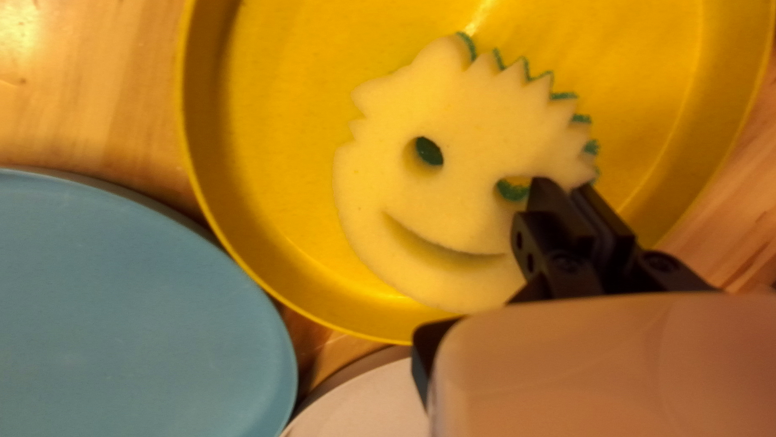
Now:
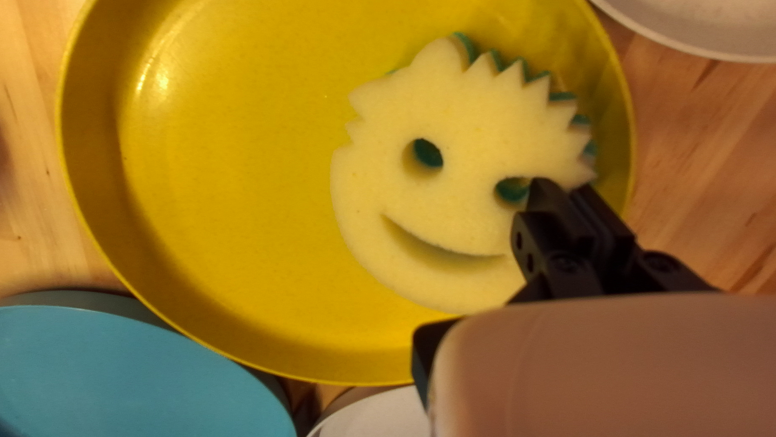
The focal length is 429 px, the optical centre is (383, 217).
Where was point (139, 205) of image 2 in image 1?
[226, 71]
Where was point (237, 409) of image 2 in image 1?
[217, 376]
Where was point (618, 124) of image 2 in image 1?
[735, 91]
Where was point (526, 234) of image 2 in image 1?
on the gripper
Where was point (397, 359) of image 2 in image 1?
hidden
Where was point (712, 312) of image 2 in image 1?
on the gripper
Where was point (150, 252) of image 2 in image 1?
[216, 136]
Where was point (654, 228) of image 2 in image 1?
[694, 213]
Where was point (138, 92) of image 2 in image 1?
out of view
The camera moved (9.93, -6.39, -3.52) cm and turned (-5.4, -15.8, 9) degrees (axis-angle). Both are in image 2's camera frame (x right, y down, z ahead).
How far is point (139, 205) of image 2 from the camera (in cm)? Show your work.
In image 1: (226, 71)
Lens distortion: small
With the camera's turn undone = (226, 71) rotated by (5.4, 15.8, -9) degrees = (325, 53)
Disparity in x = 325 - 139 = 186 px
Pixels from centre = 325 - 383 = -58 px
Depth = (focal length · move right - pixels from centre · move ahead) / disparity = (429 · 9.93 - (-58) · (-3.52)) / 186 = (4259.97 - 204.16) / 186 = 4055.81 / 186 = 21.8 cm
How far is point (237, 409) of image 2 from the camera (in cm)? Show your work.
In image 1: (217, 376)
Lens distortion: small
With the camera's turn undone = (217, 376) rotated by (5.4, 15.8, -9) degrees = (366, 337)
Disparity in x = 366 - 237 = 129 px
Pixels from centre = 366 - 383 = -17 px
Depth = (focal length · move right - pixels from centre · move ahead) / disparity = (429 · 9.93 - (-17) · (-3.52)) / 129 = (4259.97 - 59.84) / 129 = 4200.13 / 129 = 32.6 cm
